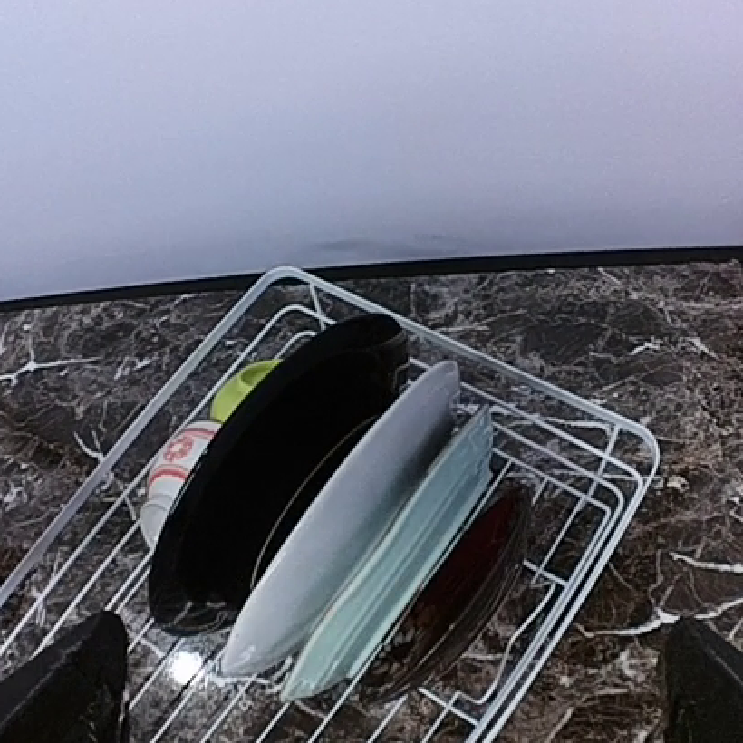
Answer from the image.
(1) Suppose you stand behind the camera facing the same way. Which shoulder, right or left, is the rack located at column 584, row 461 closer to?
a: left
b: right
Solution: b
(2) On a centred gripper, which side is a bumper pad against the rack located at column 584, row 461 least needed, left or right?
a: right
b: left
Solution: b
